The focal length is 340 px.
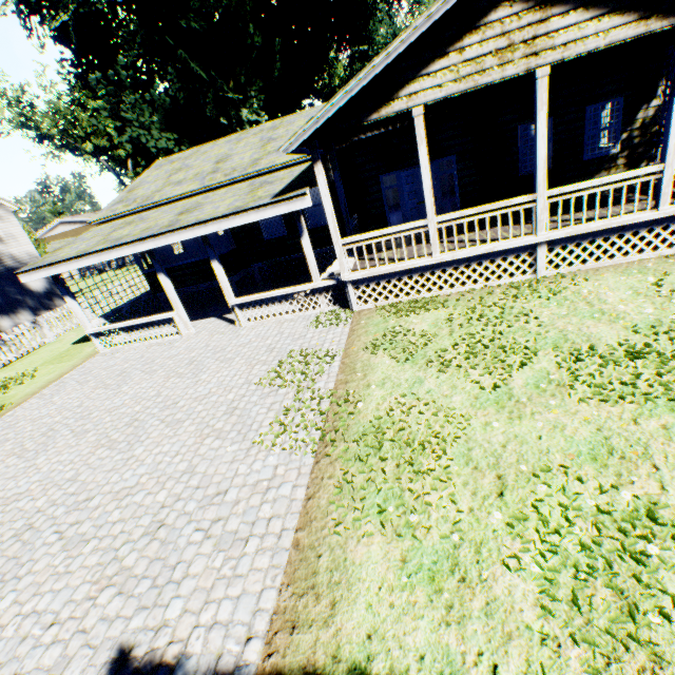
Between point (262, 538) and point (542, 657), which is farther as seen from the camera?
point (262, 538)

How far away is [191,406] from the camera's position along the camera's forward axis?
743cm

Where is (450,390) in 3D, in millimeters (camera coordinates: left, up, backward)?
(-1911, -898, -5688)

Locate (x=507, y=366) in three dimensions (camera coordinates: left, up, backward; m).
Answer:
(-2.95, -0.50, -5.84)

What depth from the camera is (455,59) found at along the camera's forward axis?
7.00 meters

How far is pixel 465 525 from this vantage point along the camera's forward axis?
12.0ft

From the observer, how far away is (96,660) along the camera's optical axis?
11.1 ft

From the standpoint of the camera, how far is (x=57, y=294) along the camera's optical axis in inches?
918

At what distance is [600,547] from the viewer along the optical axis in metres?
3.15

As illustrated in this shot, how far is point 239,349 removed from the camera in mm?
9602

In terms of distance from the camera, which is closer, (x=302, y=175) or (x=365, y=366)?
(x=365, y=366)

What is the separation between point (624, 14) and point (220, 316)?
1299 cm

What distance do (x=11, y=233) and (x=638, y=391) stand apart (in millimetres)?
30524

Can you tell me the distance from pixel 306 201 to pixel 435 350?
5.01 meters

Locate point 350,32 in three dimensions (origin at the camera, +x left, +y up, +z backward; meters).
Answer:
(-1.43, 33.11, -36.59)

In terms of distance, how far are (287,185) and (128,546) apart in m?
9.05

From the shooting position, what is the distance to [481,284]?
359 inches

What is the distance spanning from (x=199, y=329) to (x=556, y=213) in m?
12.2

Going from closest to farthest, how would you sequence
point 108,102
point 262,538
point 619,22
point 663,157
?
point 262,538, point 619,22, point 663,157, point 108,102

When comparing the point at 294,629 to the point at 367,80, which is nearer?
the point at 294,629

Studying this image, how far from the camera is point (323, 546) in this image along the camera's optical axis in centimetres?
384

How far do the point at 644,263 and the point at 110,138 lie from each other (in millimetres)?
44313

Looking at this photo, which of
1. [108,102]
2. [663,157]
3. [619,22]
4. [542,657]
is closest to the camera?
[542,657]
